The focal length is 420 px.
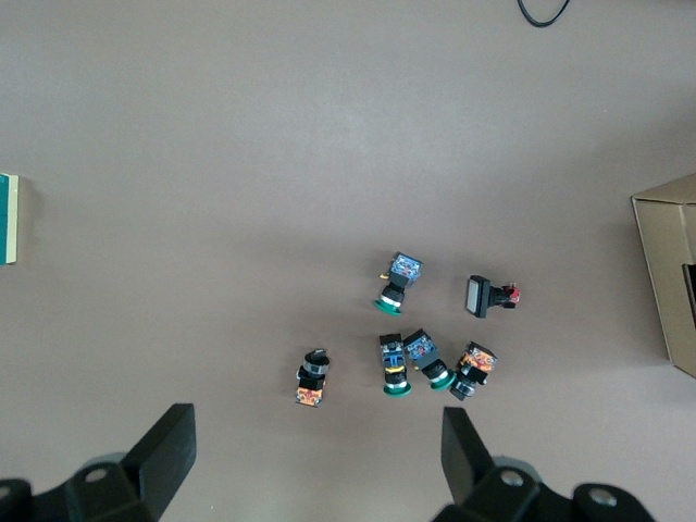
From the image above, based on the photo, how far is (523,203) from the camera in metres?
0.541

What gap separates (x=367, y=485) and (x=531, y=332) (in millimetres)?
329

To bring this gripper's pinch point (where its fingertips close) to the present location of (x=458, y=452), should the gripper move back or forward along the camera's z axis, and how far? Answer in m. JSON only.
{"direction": "back", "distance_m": 0.039}

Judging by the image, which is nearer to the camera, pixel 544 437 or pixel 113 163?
pixel 113 163

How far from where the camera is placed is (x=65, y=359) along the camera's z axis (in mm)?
604

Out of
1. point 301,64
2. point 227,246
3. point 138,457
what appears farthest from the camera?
point 227,246

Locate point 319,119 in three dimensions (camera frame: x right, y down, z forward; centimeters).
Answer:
(-4.0, -18.2, 53.1)

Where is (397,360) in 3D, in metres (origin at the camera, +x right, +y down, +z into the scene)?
(0.061, 0.128, 0.551)

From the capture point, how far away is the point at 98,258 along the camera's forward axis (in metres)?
0.575

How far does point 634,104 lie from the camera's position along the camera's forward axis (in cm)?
51.5

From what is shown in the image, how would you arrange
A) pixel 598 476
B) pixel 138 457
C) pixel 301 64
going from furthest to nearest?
pixel 598 476, pixel 301 64, pixel 138 457

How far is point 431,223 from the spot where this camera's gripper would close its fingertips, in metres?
0.418

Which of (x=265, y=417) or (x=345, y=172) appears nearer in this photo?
(x=345, y=172)

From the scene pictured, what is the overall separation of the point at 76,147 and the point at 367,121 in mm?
382

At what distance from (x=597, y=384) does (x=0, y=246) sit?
2.721 ft

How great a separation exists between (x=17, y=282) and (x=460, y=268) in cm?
61.4

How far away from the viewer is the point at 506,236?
0.550 meters

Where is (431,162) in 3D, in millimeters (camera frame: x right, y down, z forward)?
(103, -128, 536)

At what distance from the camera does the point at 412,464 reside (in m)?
0.614

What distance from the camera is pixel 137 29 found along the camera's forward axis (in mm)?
519

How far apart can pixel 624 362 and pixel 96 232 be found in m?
0.746

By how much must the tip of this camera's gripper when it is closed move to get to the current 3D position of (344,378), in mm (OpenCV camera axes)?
(2, 104, 430)

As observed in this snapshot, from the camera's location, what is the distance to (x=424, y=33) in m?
0.509

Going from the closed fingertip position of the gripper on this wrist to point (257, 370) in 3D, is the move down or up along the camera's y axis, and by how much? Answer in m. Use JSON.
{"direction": "down", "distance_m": 0.093}

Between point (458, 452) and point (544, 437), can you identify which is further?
point (544, 437)

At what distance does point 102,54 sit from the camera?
526mm

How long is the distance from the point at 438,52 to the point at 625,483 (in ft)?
2.152
